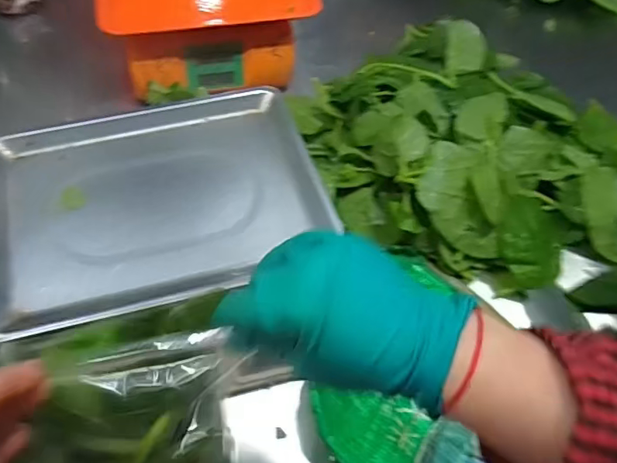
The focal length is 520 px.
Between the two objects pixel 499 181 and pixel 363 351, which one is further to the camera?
pixel 499 181

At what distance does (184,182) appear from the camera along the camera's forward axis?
53.7 cm

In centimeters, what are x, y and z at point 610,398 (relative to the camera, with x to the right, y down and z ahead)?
(12.8, 7.1, 25.1)

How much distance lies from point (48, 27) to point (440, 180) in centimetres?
67.0

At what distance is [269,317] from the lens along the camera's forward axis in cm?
26.4

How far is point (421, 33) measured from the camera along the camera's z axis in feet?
2.736

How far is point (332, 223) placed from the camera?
522 millimetres

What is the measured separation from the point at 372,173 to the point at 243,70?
0.766 feet

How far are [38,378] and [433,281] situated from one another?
448 mm

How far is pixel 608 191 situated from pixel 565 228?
0.290ft

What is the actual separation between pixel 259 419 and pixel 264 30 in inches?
19.22

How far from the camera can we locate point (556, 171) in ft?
2.235

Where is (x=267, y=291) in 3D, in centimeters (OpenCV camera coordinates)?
(-2.3, 3.1, 27.1)

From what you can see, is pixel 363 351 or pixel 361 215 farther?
pixel 361 215

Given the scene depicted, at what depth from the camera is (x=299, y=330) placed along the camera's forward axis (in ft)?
0.855

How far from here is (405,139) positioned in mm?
612

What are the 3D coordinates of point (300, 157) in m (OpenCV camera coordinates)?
(-0.011, -0.080, 0.556)

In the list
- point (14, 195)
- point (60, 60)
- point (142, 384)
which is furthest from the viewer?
point (60, 60)

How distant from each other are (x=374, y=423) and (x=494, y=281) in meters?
0.236

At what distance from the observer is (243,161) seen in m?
0.555

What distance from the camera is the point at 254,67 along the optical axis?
27.66 inches

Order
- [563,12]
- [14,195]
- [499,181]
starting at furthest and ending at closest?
[563,12] > [499,181] > [14,195]

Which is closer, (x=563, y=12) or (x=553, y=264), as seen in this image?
(x=553, y=264)
